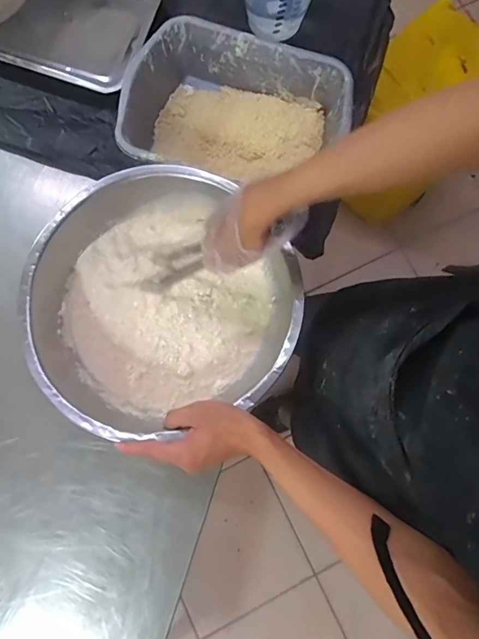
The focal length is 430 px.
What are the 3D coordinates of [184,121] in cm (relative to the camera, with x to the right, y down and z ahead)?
(-10.1, -35.7, 74.3)

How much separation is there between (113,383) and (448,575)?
47.3 centimetres

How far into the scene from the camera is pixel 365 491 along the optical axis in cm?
48.3

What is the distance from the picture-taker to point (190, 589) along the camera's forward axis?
1.407 m

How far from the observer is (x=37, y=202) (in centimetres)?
72.6

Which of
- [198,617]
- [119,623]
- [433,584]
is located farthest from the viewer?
[198,617]

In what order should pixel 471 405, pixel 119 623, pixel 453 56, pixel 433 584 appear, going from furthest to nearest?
pixel 453 56 > pixel 119 623 > pixel 433 584 > pixel 471 405

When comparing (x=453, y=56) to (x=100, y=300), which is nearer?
(x=100, y=300)

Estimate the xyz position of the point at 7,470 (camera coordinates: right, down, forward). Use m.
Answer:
(-0.364, 0.233, 0.681)

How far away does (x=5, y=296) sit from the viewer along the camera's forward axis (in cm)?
71.7

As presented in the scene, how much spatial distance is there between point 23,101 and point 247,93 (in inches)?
16.17

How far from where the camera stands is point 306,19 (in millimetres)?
795

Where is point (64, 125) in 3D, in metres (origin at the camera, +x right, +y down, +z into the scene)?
(-0.313, -0.348, 0.731)

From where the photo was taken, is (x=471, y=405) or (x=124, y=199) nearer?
(x=471, y=405)

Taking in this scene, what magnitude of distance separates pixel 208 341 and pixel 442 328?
0.355 m

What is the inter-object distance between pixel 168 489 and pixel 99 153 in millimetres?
565

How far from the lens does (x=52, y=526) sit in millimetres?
664

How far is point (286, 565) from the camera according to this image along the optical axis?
1486 mm

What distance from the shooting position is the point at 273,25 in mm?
755

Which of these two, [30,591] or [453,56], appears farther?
[453,56]

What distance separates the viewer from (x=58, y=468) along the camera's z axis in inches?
26.67

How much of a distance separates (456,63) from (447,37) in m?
0.074

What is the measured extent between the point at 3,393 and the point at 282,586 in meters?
1.206
